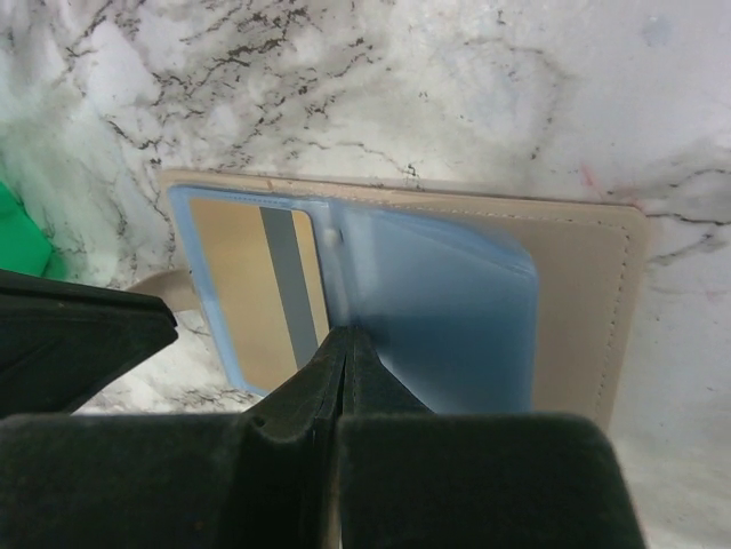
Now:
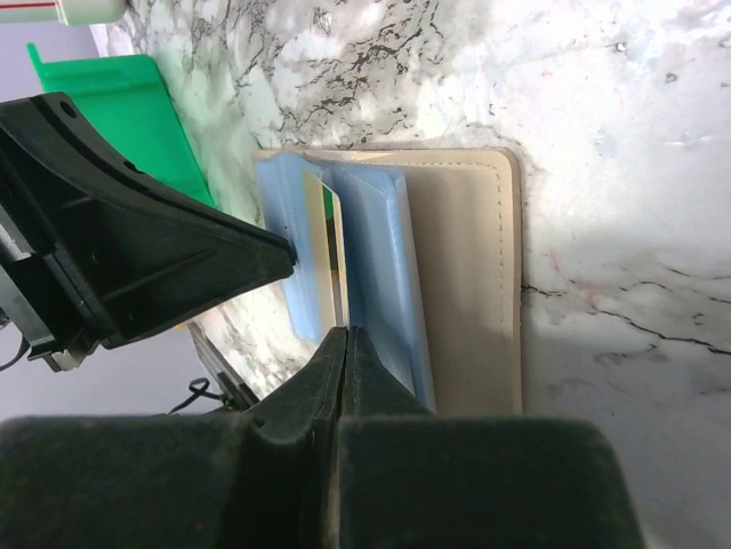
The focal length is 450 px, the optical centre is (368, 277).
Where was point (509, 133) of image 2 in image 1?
[528, 41]
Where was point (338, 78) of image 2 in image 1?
[257, 16]
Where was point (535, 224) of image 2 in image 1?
[561, 141]
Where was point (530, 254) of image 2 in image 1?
[554, 175]
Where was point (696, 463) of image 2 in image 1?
out of view
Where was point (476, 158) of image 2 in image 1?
[486, 77]
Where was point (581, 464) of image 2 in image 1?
on the gripper
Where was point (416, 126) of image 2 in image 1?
[387, 57]
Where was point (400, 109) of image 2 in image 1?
[361, 40]
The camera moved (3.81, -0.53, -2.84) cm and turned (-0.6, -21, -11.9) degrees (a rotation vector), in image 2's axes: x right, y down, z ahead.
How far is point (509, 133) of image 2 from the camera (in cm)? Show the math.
In image 1: (528, 41)
Lens distortion: small
Corrected for the turn = (528, 41) rotated by (0.6, 21, 11.9) degrees = (820, 39)
Parallax in x = 820 - 509 = 311 px
Pixels from centre = 820 - 368 = 452 px
Depth = (focal length * move right - pixels from centre * move ahead) / parallax = (450 * 3.81 - 452 * (-2.84)) / 311 = (1714.5 - (-1283.68)) / 311 = 2998.18 / 311 = 9.6 cm
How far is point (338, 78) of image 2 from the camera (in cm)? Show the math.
In image 1: (257, 16)
Lens distortion: small
Corrected for the turn = (257, 16) rotated by (0.6, 21, 11.9) degrees = (480, 10)
Parallax in x = 480 - 338 = 142 px
Pixels from centre = 480 - 368 = 112 px
Depth = (focal length * move right - pixels from centre * move ahead) / parallax = (450 * 3.81 - 112 * (-2.84)) / 142 = (1714.5 - (-318.08)) / 142 = 2032.58 / 142 = 14.3 cm
